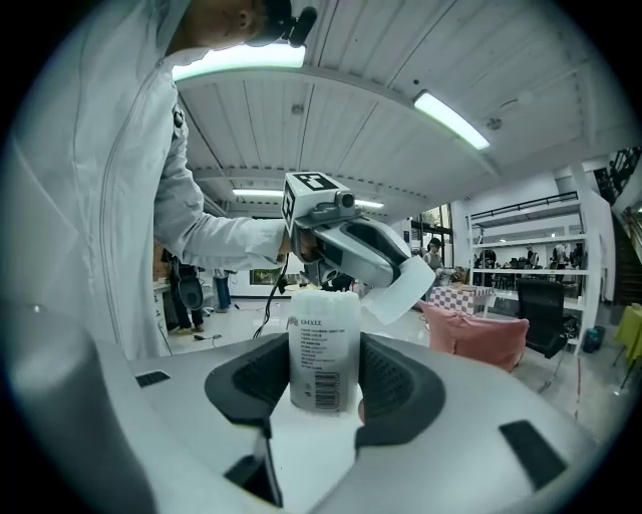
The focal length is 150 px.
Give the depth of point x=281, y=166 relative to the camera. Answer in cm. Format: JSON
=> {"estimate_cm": 282.0}
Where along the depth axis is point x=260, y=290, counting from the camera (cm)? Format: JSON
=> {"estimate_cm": 509.4}
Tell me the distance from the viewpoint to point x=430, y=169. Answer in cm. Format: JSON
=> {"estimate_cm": 247.3}
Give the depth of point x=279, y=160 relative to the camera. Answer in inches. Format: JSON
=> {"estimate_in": 103.2}
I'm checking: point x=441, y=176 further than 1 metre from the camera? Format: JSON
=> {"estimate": true}
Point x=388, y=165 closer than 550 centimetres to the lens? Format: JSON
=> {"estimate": true}
